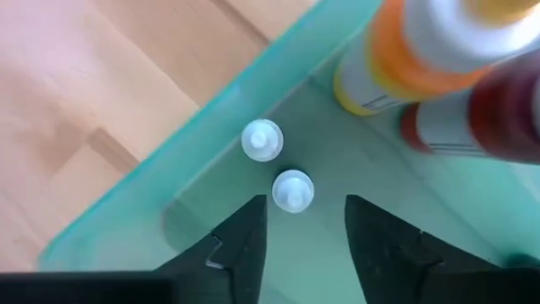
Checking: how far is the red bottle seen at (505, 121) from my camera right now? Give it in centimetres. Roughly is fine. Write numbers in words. eight centimetres
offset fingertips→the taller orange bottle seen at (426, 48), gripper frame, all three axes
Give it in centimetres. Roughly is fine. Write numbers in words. two centimetres to the right; six centimetres up; two centimetres back
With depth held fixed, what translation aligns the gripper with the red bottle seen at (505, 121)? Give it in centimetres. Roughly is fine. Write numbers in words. five centimetres to the right; four centimetres up
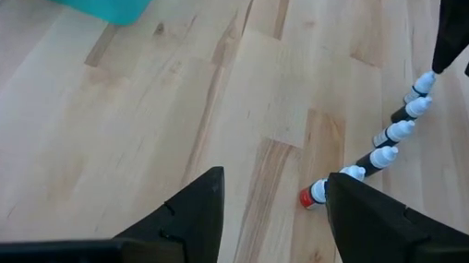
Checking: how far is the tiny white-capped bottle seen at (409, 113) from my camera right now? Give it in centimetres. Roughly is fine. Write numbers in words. thirty-one centimetres
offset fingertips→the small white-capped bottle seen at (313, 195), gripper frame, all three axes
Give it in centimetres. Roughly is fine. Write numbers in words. four centimetres to the right; eight centimetres down; eleven centimetres forward
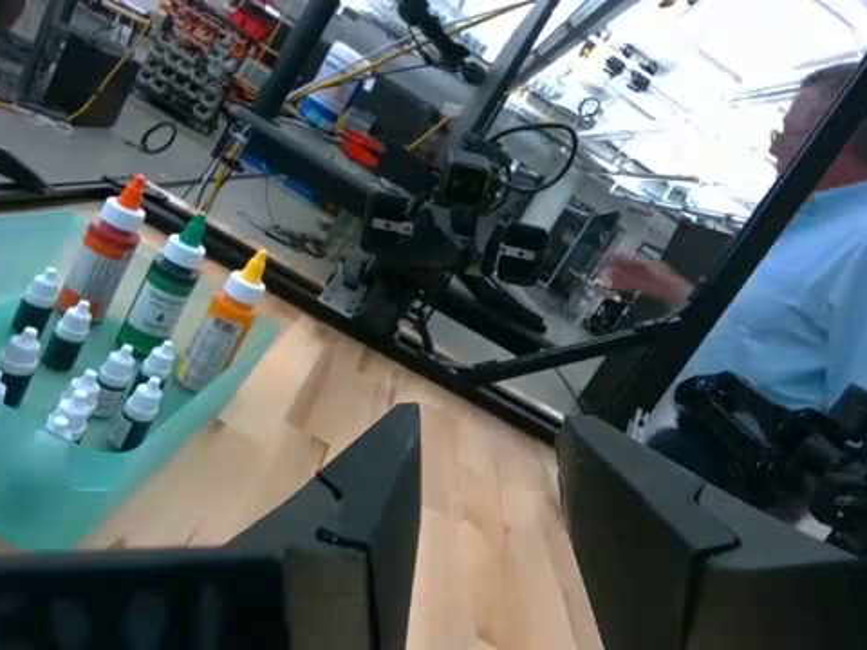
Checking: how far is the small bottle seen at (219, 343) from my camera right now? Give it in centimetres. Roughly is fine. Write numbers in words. thirty-six centimetres
